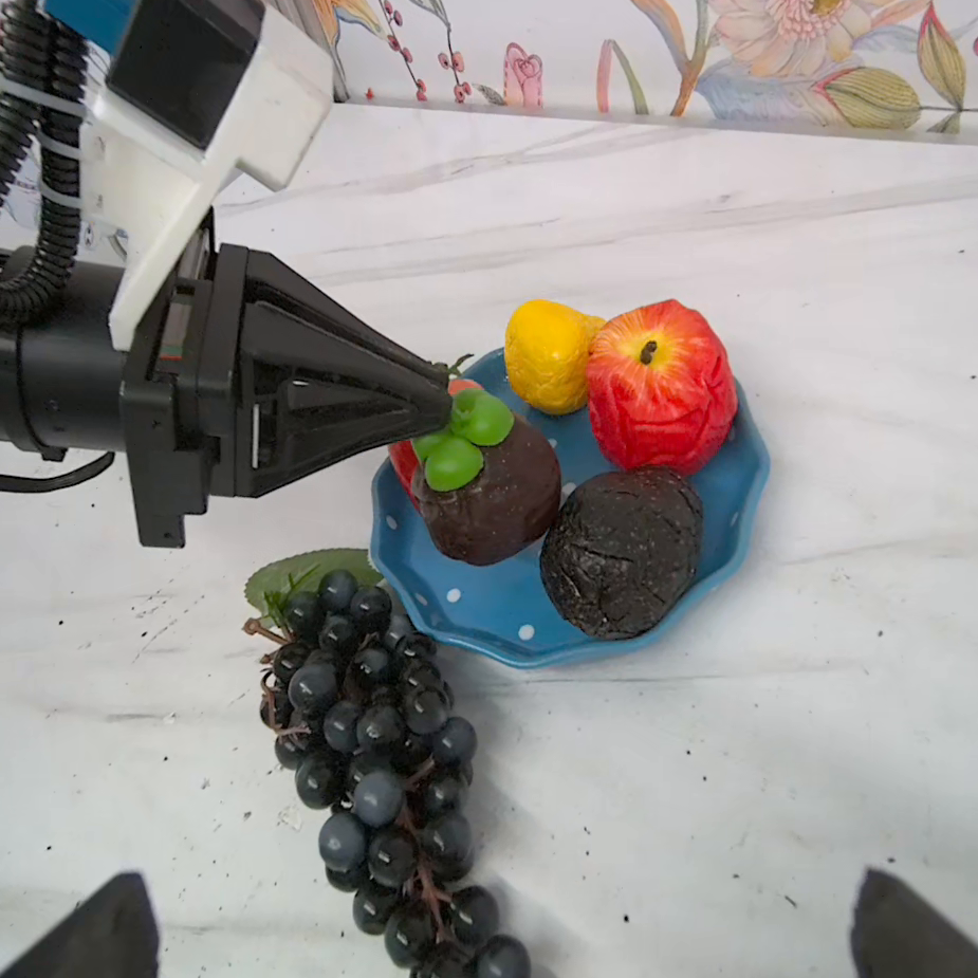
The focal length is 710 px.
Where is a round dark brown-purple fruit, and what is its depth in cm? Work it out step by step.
Position in the image: (620, 557)
Edge pixels: (569, 620), (679, 475)
Apparent size = sqrt((679 - 569)^2 + (620 - 475)^2) = 182 px
Physical size: about 7.2 cm
Distance = focal length * physical size / apparent size = 710 * 7.2 / 182 = 28.1 cm
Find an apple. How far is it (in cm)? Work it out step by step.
Position in the image: (662, 385)
Edge pixels: (588, 388), (735, 388)
Apparent size = 735 - 588 = 147 px
Physical size: about 6.3 cm
Distance = focal length * physical size / apparent size = 710 * 6.3 / 147 = 30.4 cm
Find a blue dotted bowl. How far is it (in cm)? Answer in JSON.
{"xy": [485, 610], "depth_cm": 33.5}
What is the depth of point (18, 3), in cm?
16.4
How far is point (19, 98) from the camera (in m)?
0.171
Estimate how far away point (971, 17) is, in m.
0.434
